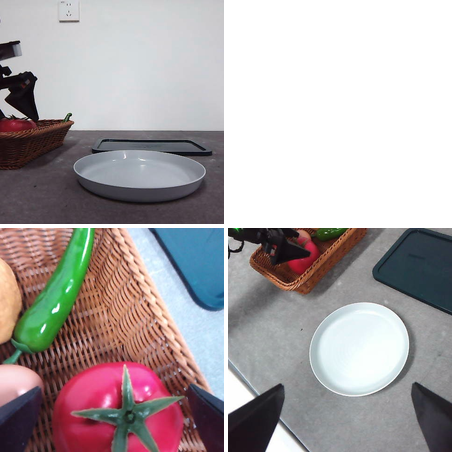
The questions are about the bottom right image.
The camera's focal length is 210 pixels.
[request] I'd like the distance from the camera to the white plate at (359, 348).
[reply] roughly 15.5 inches
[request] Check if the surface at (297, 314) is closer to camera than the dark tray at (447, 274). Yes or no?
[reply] no
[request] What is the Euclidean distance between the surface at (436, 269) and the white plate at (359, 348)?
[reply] roughly 8.7 inches
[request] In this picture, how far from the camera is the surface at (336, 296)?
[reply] roughly 18.5 inches
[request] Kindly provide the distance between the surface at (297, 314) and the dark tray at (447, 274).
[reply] roughly 12.7 inches
